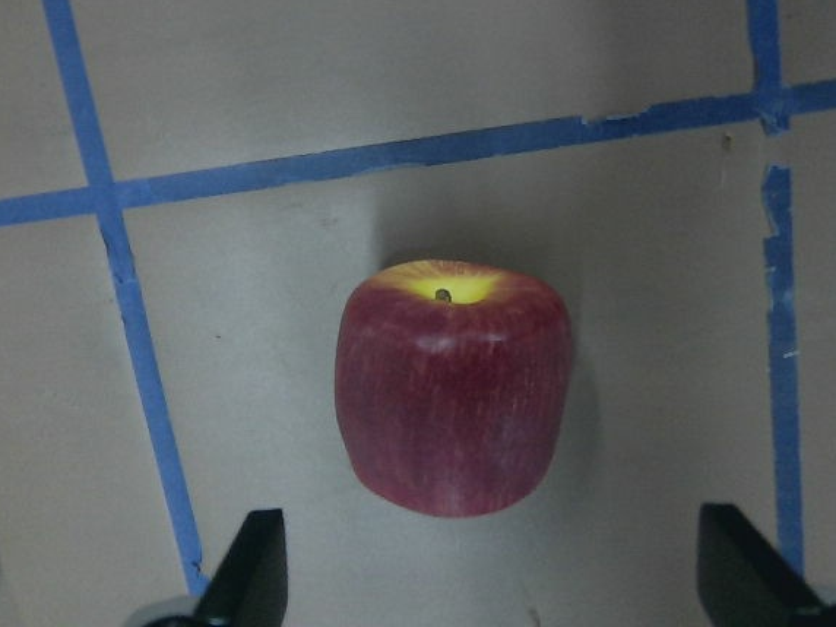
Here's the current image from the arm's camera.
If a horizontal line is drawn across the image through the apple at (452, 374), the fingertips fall below it.
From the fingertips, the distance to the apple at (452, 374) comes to 39 millimetres.
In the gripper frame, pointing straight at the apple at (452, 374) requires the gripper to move up.
